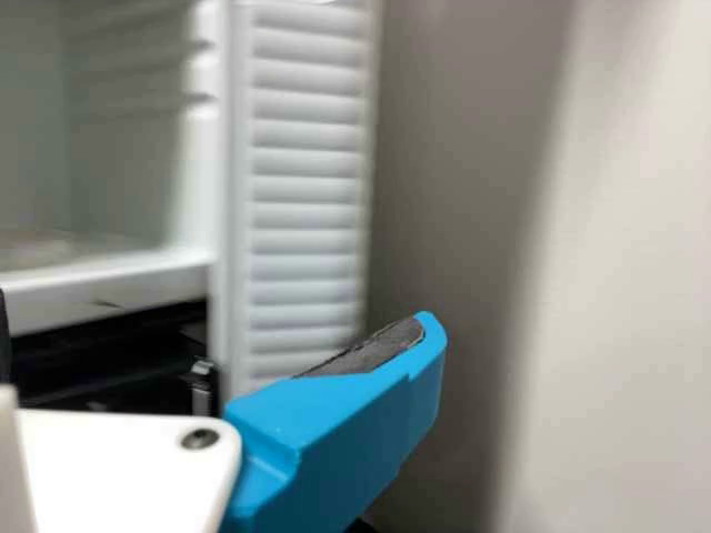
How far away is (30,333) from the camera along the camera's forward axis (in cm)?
33.0
